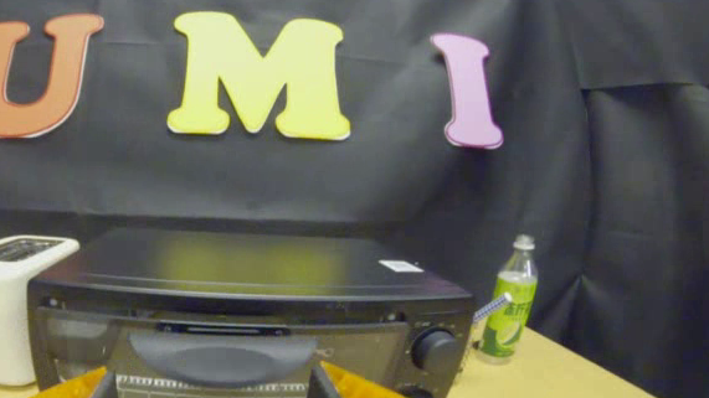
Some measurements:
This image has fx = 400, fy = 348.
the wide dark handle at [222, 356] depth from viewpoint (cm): 20.9
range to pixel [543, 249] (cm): 88.6
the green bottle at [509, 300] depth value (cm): 41.5
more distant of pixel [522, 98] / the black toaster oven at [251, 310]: pixel [522, 98]
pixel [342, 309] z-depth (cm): 25.6
